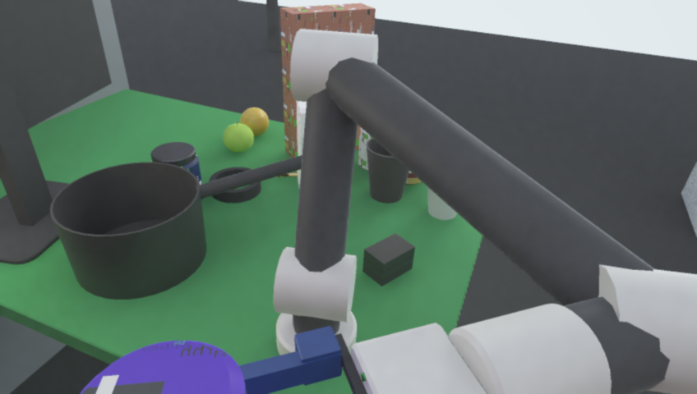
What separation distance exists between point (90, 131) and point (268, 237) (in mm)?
610

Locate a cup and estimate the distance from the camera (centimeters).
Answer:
(385, 174), 86.7 centimeters

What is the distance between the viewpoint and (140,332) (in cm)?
62.3

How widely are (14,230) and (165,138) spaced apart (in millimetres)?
399

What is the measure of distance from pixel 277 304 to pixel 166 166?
36.1 cm

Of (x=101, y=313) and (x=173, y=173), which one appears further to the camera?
(x=173, y=173)

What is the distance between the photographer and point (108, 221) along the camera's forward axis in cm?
78.8

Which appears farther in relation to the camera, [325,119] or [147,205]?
[147,205]

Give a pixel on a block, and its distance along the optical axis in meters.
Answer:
(388,259), 0.699 meters

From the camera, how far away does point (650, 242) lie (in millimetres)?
1930

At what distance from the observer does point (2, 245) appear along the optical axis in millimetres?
745

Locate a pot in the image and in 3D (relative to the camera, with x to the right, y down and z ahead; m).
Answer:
(137,209), at (-0.360, 0.022, 0.810)

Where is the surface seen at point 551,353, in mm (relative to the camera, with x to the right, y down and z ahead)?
(111, 85, 258)

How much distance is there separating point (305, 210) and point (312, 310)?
0.11m

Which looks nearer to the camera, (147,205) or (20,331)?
(147,205)

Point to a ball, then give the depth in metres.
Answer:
[255, 121], 1.092 metres

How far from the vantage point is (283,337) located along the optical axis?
1.907ft

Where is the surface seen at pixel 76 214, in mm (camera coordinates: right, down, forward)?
(-417, 27, 725)

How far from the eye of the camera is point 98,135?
1.10 metres

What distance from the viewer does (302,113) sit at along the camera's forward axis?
787 mm

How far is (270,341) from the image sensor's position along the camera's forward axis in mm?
620
